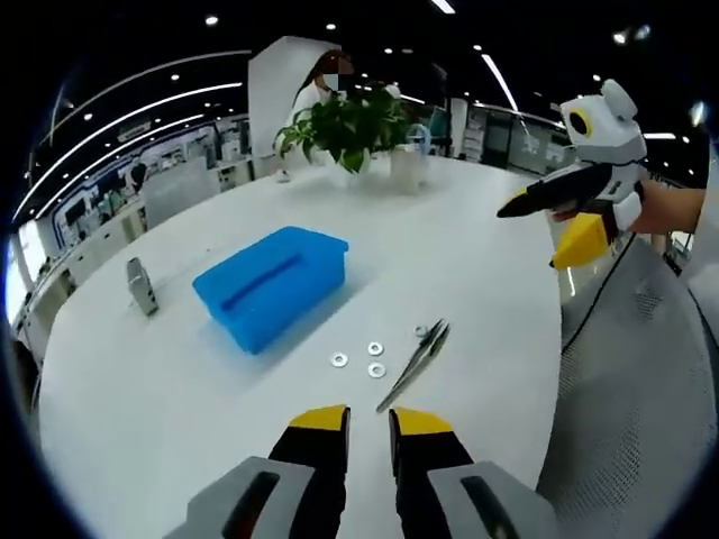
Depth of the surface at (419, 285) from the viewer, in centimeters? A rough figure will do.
30 cm.
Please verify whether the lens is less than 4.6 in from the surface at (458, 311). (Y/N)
N.
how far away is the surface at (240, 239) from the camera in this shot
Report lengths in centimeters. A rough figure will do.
42 cm.
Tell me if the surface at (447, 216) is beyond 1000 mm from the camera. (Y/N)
N.
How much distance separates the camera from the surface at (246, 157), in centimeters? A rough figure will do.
248 cm.
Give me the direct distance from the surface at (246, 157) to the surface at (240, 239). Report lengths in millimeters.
3017 mm.
